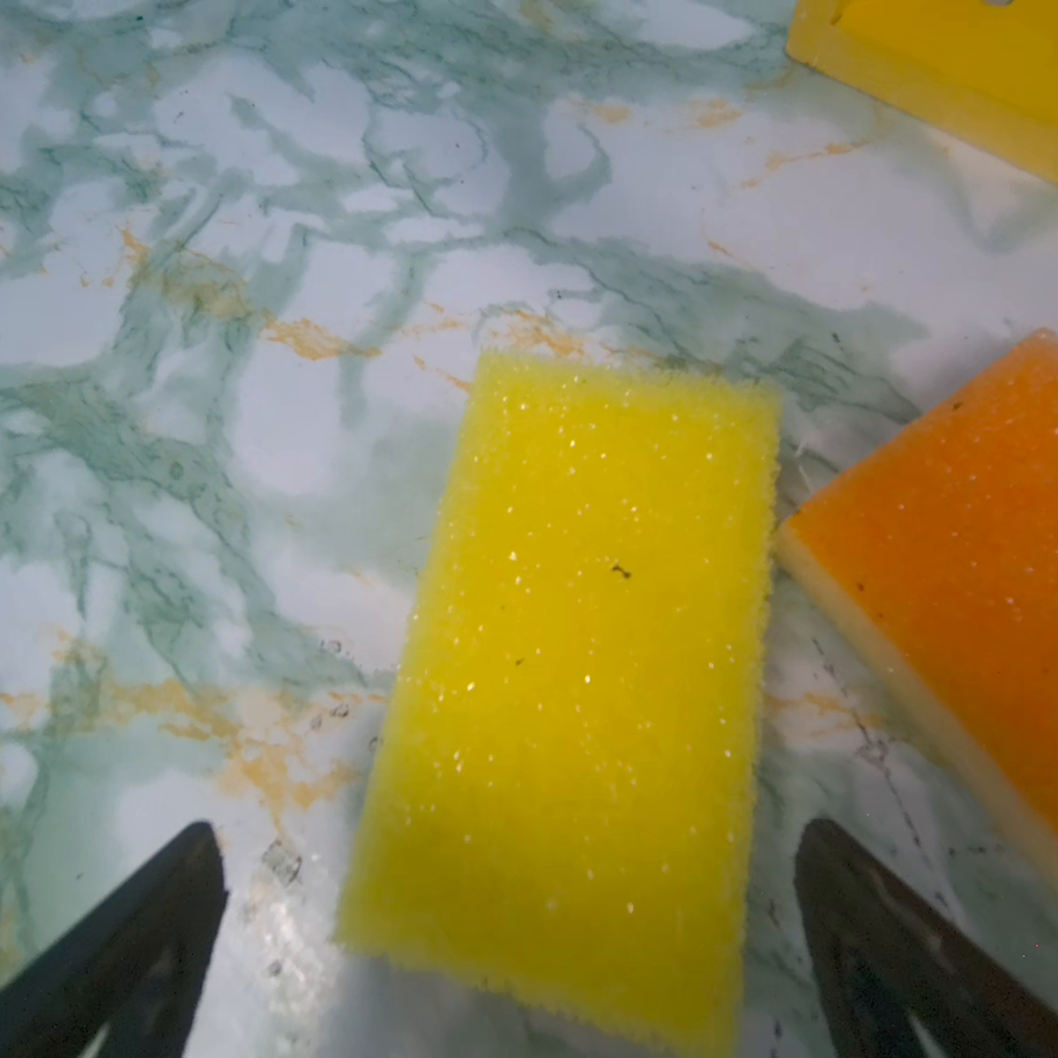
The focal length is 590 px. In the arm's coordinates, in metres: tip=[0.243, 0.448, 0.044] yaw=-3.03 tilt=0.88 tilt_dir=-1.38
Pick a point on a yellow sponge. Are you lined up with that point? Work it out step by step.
Yellow sponge: at (551, 846)
Where the gripper would land if lowered vertically: (497, 849)
Gap right in the image ≈ 0.010 m
Gap up in the image ≈ 0.001 m
Image right, in the arm's axes = (cos(yaw), sin(yaw)) = (cos(-3.03), sin(-3.03)) = (-0.994, -0.111)
Image up, in the arm's axes = (-sin(yaw), cos(yaw)) = (0.111, -0.994)
Move = gap right · image right + gap up · image up = 0.010 · (-0.994, -0.111) + 0.001 · (0.111, -0.994) = (-0.010, -0.002) m
Goal = tip + move = (0.243, 0.448) + (-0.010, -0.002) = (0.233, 0.446) m
Distance to move = √((-0.010)² + (-0.002)²) = 0.010 m
Lined up (within 0.02 m)? 0.010 < 0.02, so yes
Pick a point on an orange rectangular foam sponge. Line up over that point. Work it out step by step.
Orange rectangular foam sponge: at (1045, 567)
Where the gripper would land if lowered vertically: (497, 849)
Gap right in the image ≈ 0.109 m
Gap up in the image ≈ 0.048 m
Image right, in the arm's axes = (cos(yaw), sin(yaw)) = (cos(-3.03), sin(-3.03)) = (-0.994, -0.111)
Image up, in the arm's axes = (-sin(yaw), cos(yaw)) = (0.111, -0.994)
Move = gap right · image right + gap up · image up = 0.109 · (-0.994, -0.111) + 0.048 · (0.111, -0.994) = (-0.103, -0.060) m
Goal = tip + move = (0.243, 0.448) + (-0.103, -0.060) = (0.140, 0.388) m
Distance to move = √((-0.103)² + (-0.060)²) = 0.119 m
Lined up to begin with (within 0.02 m)? 0.119 ≥ 0.02, so no
